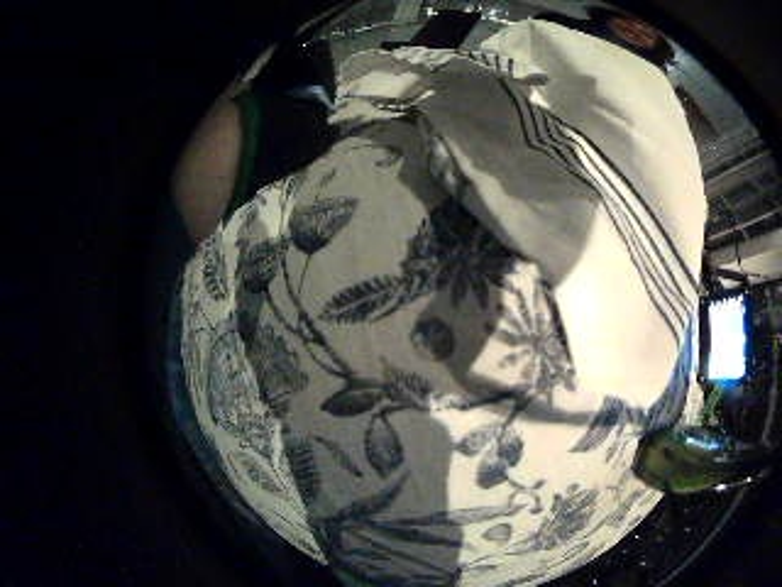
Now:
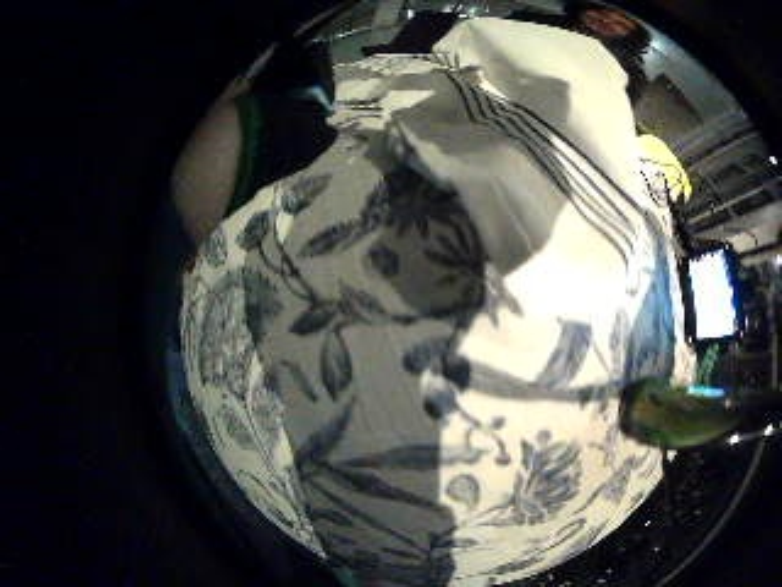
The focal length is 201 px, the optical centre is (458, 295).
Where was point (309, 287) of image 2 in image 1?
[341, 361]
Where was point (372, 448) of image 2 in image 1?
[421, 512]
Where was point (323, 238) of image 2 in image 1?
[354, 296]
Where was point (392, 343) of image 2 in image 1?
[447, 429]
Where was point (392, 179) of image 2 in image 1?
[439, 220]
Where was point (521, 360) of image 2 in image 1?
[568, 432]
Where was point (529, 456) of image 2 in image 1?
[557, 504]
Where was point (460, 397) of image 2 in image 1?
[510, 469]
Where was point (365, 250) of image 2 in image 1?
[412, 321]
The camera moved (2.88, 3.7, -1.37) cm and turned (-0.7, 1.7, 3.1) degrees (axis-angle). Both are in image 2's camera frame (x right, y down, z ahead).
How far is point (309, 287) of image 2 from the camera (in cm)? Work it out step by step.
Same point in image 1: (341, 361)
Lens distortion: too large to triangulate
Estimated depth ~ 9.3 cm
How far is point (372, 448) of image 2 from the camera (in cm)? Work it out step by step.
Same point in image 1: (421, 512)
Lens distortion: too large to triangulate
Estimated depth ~ 7.7 cm
